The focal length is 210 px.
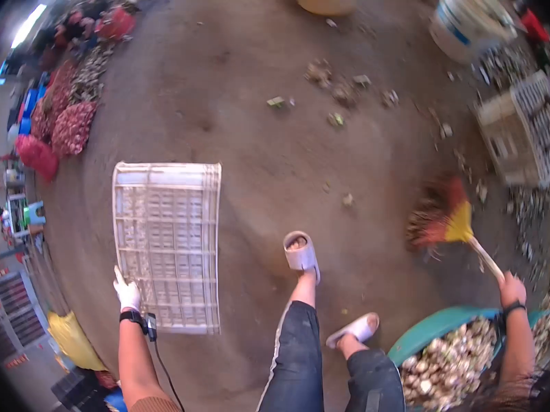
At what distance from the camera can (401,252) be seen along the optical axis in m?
0.70

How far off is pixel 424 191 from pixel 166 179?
844 millimetres

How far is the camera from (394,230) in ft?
2.29

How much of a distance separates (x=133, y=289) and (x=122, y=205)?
8.28 inches

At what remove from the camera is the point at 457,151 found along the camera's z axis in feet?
1.93

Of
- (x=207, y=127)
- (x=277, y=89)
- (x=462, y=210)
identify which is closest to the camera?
(x=462, y=210)

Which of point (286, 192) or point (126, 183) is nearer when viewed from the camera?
point (126, 183)

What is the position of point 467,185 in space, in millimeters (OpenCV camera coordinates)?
(780, -88, 584)

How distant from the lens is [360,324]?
746mm

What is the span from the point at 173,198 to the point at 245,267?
0.50 meters

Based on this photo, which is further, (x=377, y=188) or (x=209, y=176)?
(x=377, y=188)

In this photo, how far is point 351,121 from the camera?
2.252 ft

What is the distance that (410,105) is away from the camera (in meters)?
0.62

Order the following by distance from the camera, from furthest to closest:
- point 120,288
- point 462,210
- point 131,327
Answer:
point 462,210, point 120,288, point 131,327

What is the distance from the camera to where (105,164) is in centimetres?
97.4

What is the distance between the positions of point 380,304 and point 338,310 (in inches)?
7.25

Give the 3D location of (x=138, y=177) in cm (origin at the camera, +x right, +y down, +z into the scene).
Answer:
(-32.4, -6.8, 42.3)

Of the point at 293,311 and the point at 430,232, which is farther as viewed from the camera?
the point at 430,232

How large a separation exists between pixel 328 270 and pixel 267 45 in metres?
0.97

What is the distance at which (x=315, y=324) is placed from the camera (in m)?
0.52

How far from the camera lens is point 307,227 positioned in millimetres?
759

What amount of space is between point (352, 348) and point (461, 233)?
569 millimetres

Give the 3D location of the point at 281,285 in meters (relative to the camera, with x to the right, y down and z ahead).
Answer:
(0.026, 0.322, 0.820)
